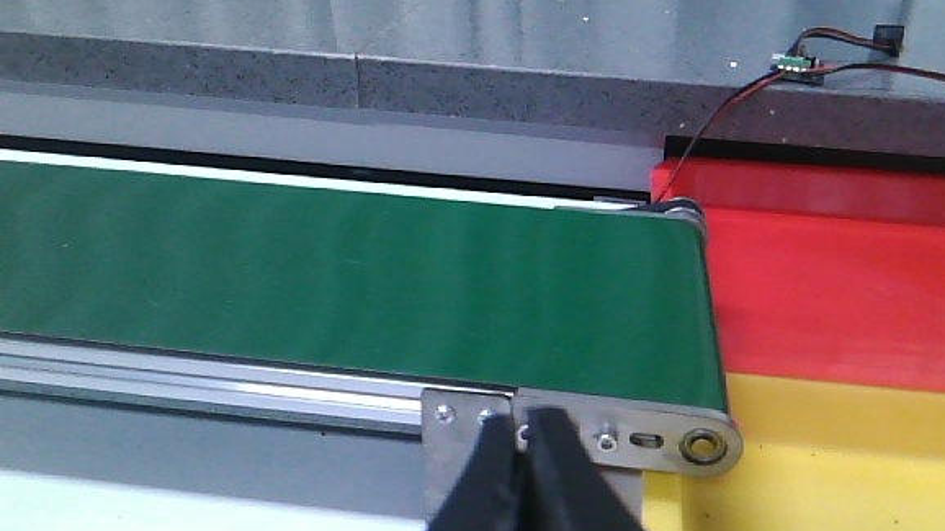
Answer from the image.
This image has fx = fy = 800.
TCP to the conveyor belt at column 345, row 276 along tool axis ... 9.0 inches
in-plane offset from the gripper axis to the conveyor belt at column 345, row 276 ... Left by 3.2 inches and down by 2.4 inches
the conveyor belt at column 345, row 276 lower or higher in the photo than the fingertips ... Higher
